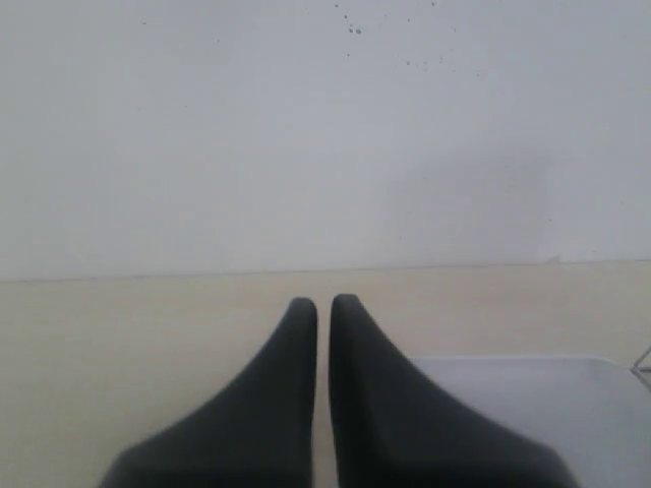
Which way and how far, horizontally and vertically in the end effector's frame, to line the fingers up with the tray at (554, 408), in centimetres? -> 19.8 centimetres to the right / 23.2 centimetres down.
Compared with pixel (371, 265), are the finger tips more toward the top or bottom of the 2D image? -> Bottom.
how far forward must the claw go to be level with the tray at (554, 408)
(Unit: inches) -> Approximately 9.9 inches.
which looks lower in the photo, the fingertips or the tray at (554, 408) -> The tray at (554, 408).
